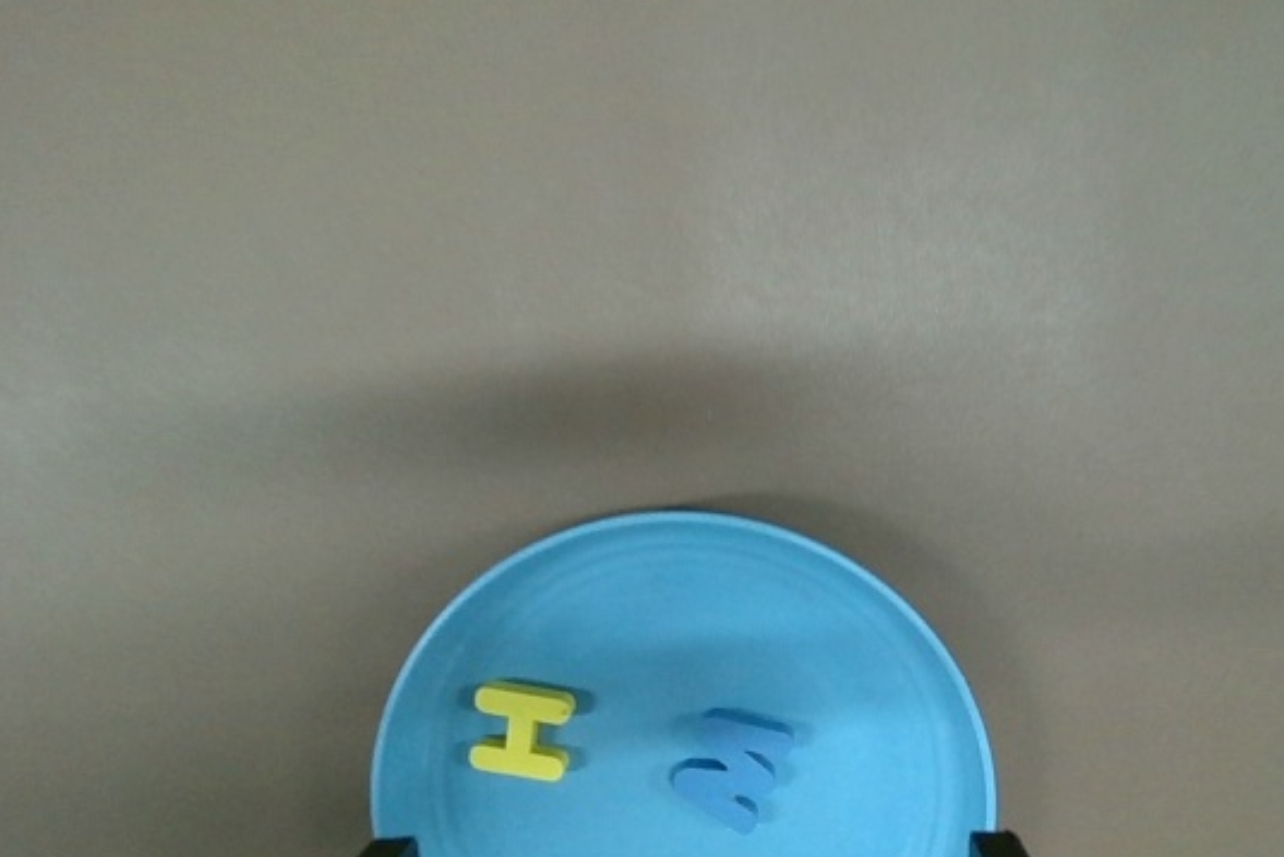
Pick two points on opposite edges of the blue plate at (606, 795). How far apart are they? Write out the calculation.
Physical size ≈ 19.4 cm
Edge pixels: (373, 795), (992, 795)
Size in pixels = 992 - 373 = 619 px
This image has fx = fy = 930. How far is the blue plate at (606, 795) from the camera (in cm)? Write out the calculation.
Depth = focal length * physical size / size in pixels = 930 * 19.4 / 619 = 29.1 cm
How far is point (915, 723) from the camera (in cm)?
30.0
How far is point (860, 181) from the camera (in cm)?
28.3
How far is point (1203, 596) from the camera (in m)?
0.302
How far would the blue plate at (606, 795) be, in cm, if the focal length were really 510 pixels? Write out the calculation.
Depth = focal length * physical size / size in pixels = 510 * 19.4 / 619 = 16.0 cm
